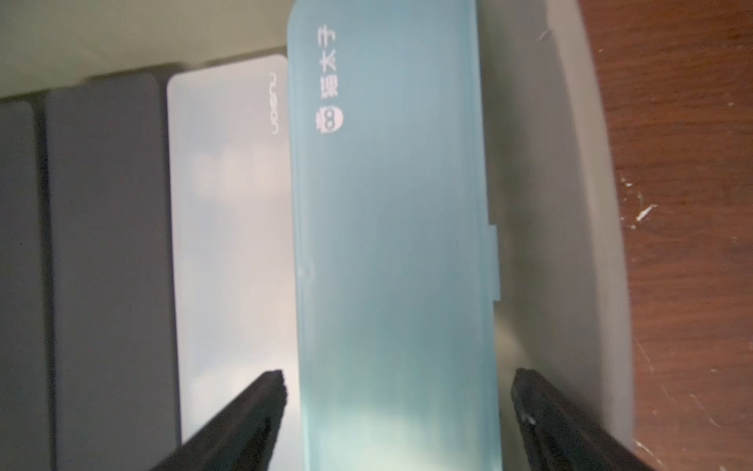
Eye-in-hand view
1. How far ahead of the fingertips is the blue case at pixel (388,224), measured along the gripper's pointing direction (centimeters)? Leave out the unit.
2.7
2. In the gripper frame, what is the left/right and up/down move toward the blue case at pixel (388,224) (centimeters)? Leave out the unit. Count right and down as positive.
[+0.0, -4.8]
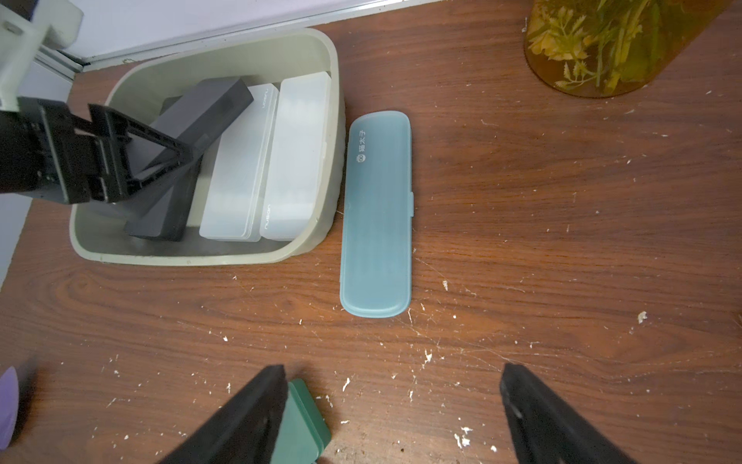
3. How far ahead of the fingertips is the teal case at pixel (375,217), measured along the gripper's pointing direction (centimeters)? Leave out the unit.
19.7
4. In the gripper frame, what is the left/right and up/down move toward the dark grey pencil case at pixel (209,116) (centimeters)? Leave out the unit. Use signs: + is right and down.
[-21.6, -6.5]
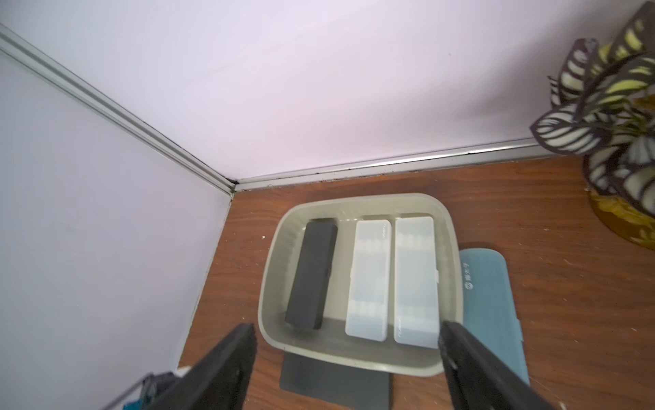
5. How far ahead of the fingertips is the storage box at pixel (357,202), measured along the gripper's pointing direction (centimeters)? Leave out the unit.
33.9
